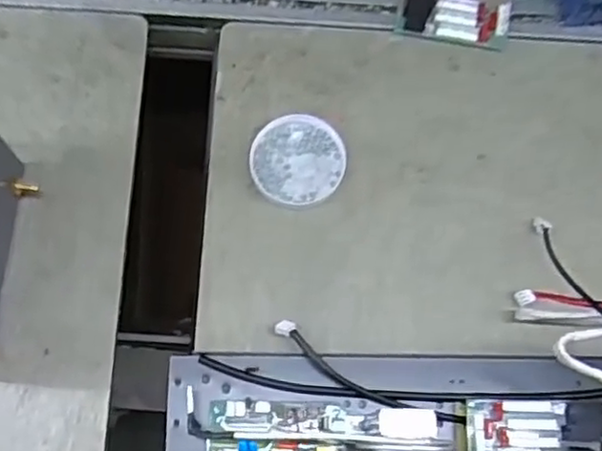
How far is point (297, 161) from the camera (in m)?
0.626
